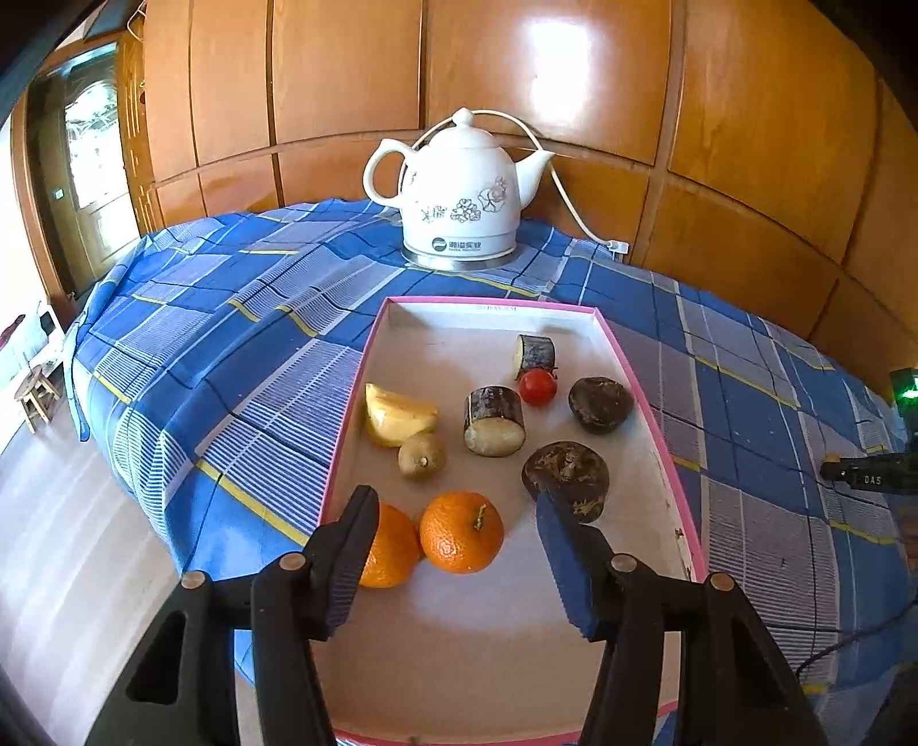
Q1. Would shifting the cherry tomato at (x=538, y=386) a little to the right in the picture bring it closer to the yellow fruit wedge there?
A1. no

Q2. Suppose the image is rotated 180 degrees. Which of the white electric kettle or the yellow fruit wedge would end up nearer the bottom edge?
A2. the white electric kettle

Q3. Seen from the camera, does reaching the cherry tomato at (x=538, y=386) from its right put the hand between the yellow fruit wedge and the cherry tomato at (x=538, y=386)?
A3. no

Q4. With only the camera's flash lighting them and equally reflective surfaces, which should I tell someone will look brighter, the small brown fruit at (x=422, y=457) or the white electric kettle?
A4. the small brown fruit

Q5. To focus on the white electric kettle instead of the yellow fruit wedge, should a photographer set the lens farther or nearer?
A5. farther

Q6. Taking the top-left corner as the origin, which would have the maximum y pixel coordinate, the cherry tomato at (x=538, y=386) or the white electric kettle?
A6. the cherry tomato

